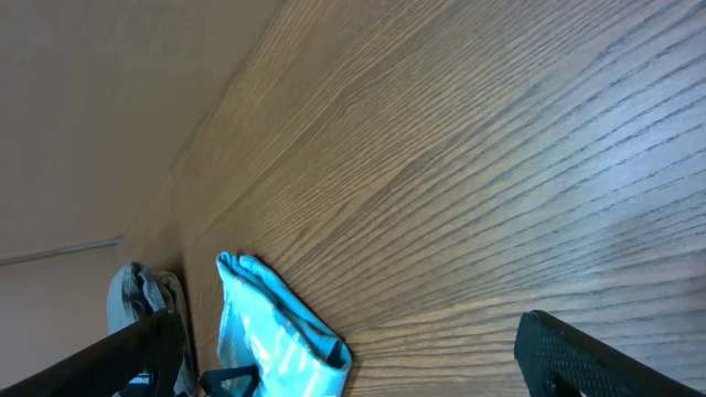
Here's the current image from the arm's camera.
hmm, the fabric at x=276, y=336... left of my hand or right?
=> left
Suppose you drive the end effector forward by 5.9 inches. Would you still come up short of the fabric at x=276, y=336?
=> yes
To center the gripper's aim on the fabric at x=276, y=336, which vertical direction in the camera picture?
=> down
